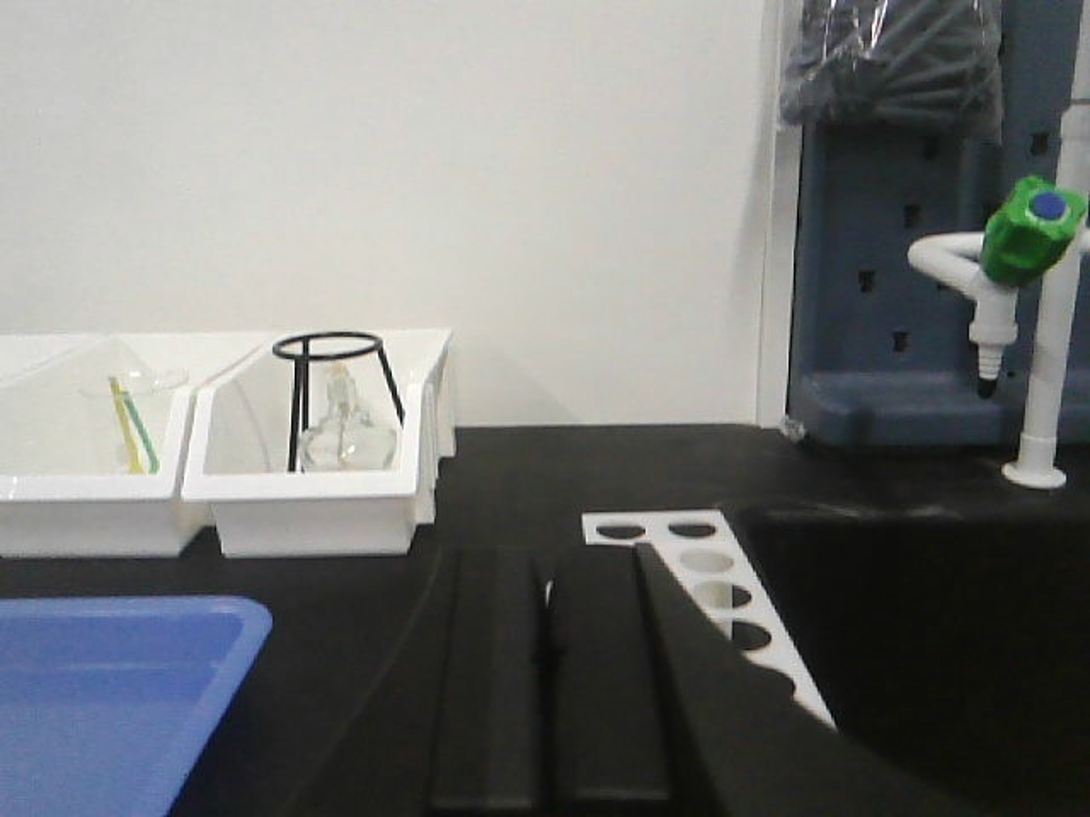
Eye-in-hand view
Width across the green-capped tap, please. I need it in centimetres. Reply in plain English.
From the image, the width of the green-capped tap is estimated at 3.9 cm.
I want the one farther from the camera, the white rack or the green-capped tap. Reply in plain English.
Ranking the white rack and the green-capped tap by depth, the farther comes out as the green-capped tap.
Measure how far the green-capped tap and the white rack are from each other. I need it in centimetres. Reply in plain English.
The 3D distance between the green-capped tap and the white rack comes to 24.4 cm.
